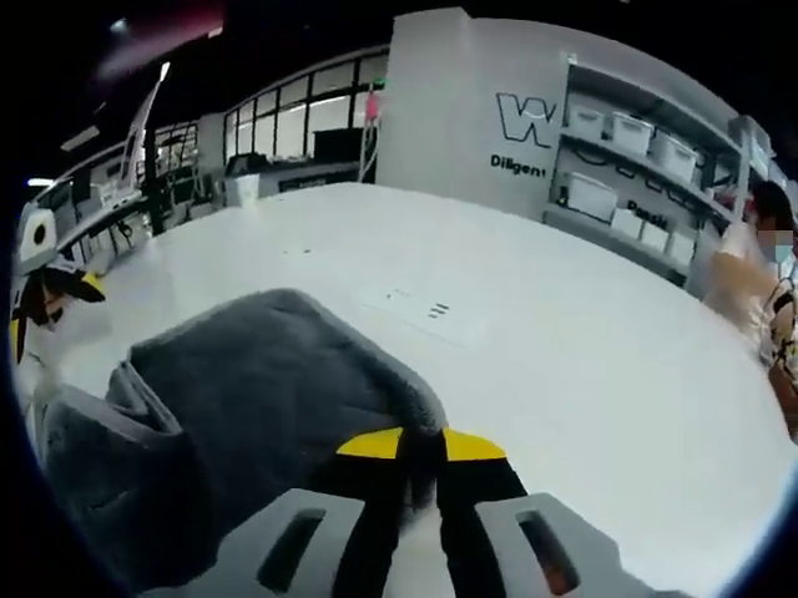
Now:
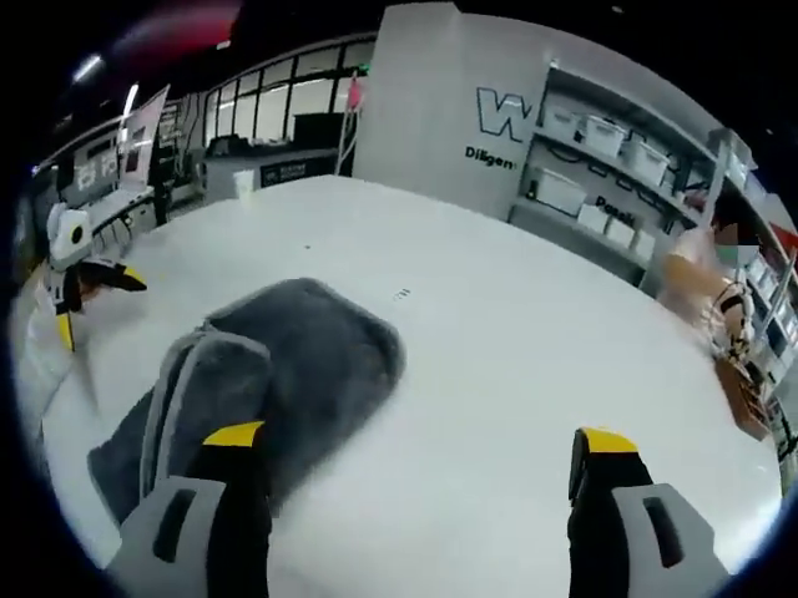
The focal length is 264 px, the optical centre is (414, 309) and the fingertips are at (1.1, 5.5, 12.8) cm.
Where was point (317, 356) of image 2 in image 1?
[285, 415]
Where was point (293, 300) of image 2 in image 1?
[260, 323]
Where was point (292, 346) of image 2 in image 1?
[247, 397]
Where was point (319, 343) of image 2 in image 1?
[292, 391]
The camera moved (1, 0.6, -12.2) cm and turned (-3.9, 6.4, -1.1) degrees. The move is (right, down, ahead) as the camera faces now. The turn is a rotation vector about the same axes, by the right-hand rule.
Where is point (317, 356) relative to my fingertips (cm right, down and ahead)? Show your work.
Match in image 1: (285, 415)
Lens distortion: too large to triangulate
Estimated depth ~ 22.1 cm
Right of the camera ~ -8.6 cm
Down from the camera ~ 4.2 cm
From the fingertips = (right, down, depth) - fingertips = (-8.6, 4.2, 22.1) - (1.1, 5.5, 12.8) = (-9.7, -1.3, 9.3) cm
Is that point where the fingertips would close? no
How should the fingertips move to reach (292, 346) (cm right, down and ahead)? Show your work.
Match in image 1: (247, 397)
Lens distortion: too large to triangulate
Estimated depth ~ 22.0 cm
Right of the camera ~ -11.1 cm
Down from the camera ~ 3.4 cm
From the fingertips = (right, down, depth) - fingertips = (-11.1, 3.4, 22.0) - (1.1, 5.5, 12.8) = (-12.2, -2.1, 9.2) cm
Is that point where the fingertips would close? no
